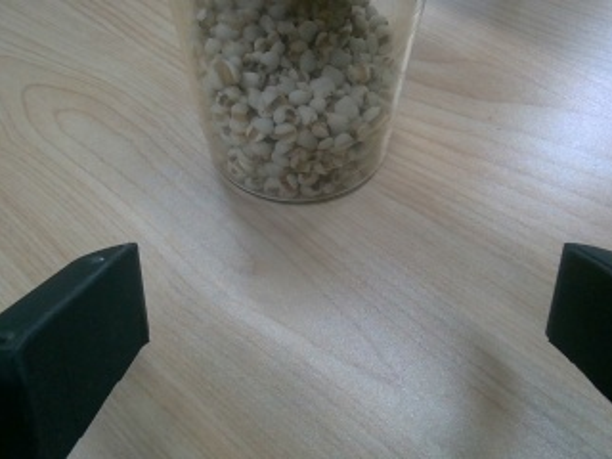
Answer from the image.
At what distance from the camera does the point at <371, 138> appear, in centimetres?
14.5 centimetres
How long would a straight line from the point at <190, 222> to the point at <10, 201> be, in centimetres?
7.0 centimetres
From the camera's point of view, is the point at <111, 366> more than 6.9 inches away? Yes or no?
no
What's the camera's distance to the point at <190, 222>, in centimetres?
15.5 centimetres
